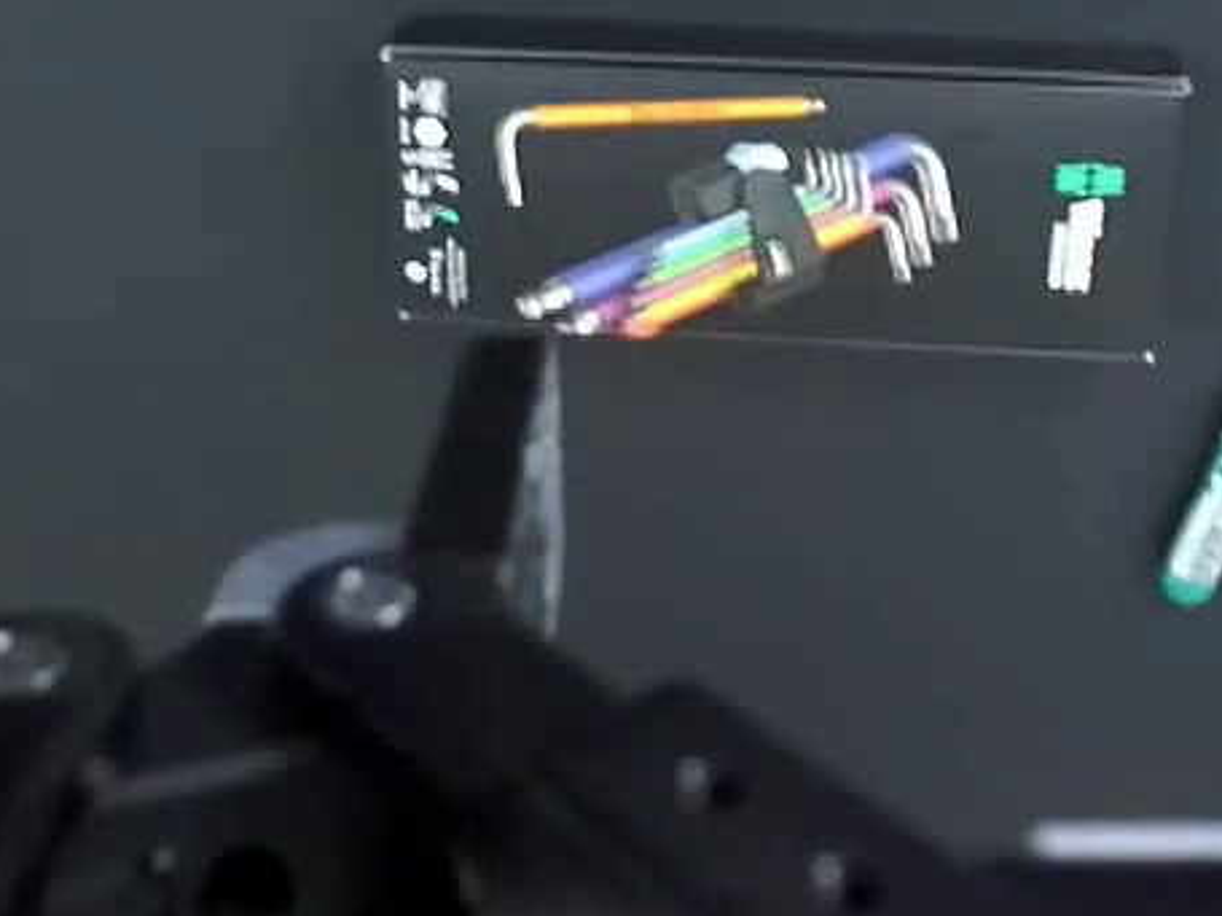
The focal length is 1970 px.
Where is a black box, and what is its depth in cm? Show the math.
Location: (664, 178)
Endpoints: (393, 171), (1169, 205)
Span in the image = sqrt((1169 - 393)**2 + (205 - 171)**2) = 777 px
True span ~ 24.0 cm
Distance from the camera = focal length * true span / span in the image = 1970 * 24.0 / 777 = 60.8 cm
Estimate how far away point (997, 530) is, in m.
0.691
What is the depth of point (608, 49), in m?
0.608
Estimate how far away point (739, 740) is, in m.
0.096
